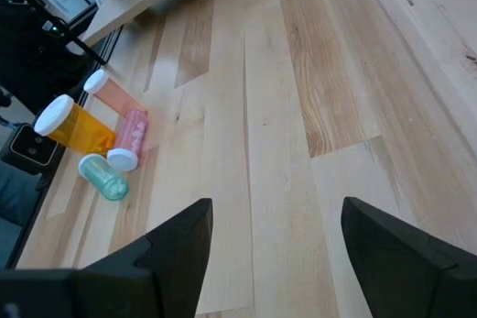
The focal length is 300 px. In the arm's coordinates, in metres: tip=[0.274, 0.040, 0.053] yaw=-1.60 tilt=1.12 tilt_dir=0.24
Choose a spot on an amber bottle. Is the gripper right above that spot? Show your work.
Amber bottle: pixel (74, 126)
Spot straight below the gripper: (328, 263)
Gap right in the picture ≈ -0.206 m
Gap up in the picture ≈ 0.150 m
Picture right, in the arm's axes = (cos(yaw), sin(yaw)) = (cos(-1.60), sin(-1.60)) = (-0.029, -1.000)
Picture up, in the arm's axes = (-sin(yaw), cos(yaw)) = (1.000, -0.029)
Move = gap right × picture right + gap up × picture up = -0.206 × (-0.029, -1.000) + 0.150 × (1.000, -0.029) = (0.156, 0.202) m
New position = tip + move = (0.274, 0.040) + (0.156, 0.202) = (0.430, 0.242) m
Length of the move = √(0.156² + 0.202²) = 0.255 m
Lined up (within 0.02 m)? 0.255 ≥ 0.02, so no
